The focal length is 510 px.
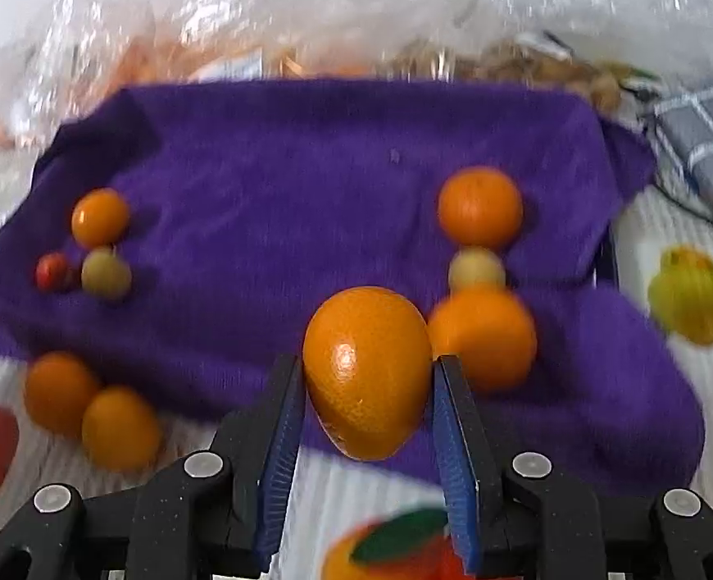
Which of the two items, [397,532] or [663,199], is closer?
[397,532]

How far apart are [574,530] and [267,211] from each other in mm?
239

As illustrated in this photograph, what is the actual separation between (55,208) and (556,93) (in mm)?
315

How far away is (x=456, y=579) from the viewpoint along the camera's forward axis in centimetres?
15.3

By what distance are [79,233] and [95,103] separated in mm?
134

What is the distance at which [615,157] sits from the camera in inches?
10.11

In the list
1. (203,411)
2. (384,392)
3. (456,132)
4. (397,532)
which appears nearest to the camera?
(384,392)

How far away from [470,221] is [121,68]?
0.292 m

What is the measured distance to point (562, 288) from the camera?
8.20 inches

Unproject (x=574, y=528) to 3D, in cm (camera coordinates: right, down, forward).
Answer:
(3.2, 3.6, 6.4)

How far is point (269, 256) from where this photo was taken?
25.3cm

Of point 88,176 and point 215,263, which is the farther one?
point 88,176

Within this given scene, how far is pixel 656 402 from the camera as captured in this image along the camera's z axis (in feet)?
0.466

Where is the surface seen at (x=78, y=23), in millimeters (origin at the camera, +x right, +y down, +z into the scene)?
(-234, -214, 329)

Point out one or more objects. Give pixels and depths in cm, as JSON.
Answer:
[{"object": "yellowish fruit", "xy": [476, 270], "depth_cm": 20.7}, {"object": "orange", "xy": [369, 373], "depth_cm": 11.0}, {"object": "purple cloth", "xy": [325, 175], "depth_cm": 28.8}]

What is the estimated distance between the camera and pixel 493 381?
17.2 centimetres

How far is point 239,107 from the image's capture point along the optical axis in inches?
12.50

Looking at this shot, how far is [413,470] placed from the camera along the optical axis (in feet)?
0.569
